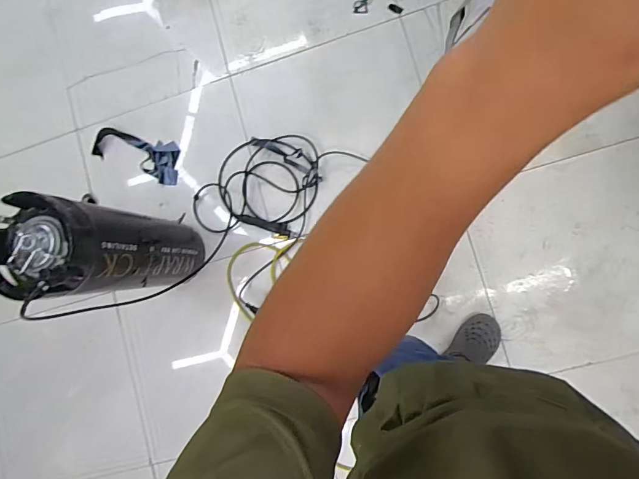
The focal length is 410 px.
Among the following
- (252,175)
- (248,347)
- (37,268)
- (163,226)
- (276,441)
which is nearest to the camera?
(276,441)

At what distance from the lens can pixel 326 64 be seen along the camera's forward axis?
1.454 metres

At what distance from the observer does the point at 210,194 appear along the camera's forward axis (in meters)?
1.408

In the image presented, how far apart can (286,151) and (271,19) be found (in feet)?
1.614

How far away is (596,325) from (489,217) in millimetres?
454

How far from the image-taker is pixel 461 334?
124.0cm

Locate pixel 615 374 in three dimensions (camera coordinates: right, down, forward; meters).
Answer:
(0.888, 0.407, 1.229)

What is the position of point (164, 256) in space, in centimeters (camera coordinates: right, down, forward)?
(-45.0, 4.9, 118.7)

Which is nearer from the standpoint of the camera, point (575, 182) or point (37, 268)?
point (37, 268)

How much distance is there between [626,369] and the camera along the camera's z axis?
121.8cm

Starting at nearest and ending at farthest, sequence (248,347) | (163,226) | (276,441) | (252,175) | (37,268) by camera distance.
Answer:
(276,441) → (248,347) → (37,268) → (163,226) → (252,175)

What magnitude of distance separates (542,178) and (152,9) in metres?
2.040

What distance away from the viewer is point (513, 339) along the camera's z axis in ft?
4.181

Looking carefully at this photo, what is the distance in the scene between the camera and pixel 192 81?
57.00 inches

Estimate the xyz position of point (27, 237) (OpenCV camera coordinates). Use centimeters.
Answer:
(-60.6, -0.5, 85.3)

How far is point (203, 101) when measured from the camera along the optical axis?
4.859 feet

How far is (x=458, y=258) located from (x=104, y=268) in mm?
984

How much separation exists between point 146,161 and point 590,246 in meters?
1.501

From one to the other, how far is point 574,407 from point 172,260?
1.072 meters

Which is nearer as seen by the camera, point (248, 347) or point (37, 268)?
point (248, 347)

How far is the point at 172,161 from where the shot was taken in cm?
145.1

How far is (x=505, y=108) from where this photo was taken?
0.495 feet

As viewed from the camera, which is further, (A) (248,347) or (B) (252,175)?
(B) (252,175)
